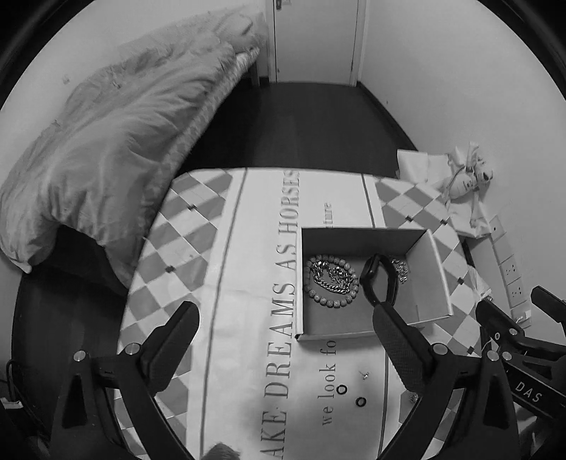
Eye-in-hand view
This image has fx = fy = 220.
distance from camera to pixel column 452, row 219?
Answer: 647 mm or so.
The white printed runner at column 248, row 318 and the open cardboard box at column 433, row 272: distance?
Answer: I'd say 244 mm.
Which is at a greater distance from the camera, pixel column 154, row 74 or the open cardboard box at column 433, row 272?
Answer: I think pixel column 154, row 74.
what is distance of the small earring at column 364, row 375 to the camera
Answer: About 217 mm from the camera.
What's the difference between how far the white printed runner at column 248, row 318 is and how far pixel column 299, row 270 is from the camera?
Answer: Roughly 43 mm.
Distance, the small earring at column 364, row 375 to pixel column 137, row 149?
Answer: My estimate is 535 mm.
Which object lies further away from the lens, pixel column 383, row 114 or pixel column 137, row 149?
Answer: It's pixel column 383, row 114.
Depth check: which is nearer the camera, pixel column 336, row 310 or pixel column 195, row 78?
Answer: Going with pixel column 336, row 310.
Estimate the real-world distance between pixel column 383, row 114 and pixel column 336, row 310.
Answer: About 1769 mm apart.
